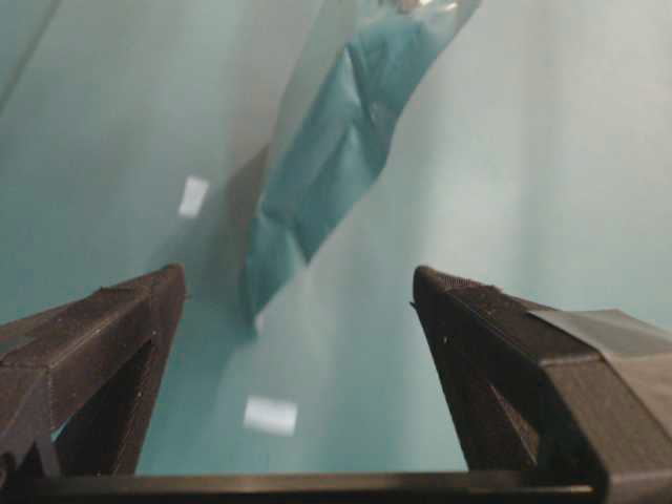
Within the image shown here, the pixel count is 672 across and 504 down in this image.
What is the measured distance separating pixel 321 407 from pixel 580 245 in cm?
12.0

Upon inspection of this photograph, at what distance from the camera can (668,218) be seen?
266mm

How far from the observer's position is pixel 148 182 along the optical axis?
219 mm

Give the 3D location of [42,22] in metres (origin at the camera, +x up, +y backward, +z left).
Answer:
(0.084, -0.249, 0.105)

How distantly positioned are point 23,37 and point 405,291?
166 mm

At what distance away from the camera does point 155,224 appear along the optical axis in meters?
0.211

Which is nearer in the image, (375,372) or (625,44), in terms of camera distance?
(375,372)

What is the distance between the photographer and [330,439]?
0.185m

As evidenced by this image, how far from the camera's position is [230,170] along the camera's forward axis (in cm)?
23.2

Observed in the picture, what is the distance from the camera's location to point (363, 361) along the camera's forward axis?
0.659 feet

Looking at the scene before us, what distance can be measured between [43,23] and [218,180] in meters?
0.095

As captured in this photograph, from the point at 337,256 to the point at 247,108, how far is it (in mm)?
70

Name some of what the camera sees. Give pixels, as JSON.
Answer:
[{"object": "bag", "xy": [327, 179]}]

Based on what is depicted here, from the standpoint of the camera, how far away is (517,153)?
26.9cm

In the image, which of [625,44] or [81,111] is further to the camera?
[625,44]

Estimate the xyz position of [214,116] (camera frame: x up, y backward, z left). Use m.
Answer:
(0.048, -0.245, 0.040)

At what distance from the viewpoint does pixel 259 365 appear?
19.3cm
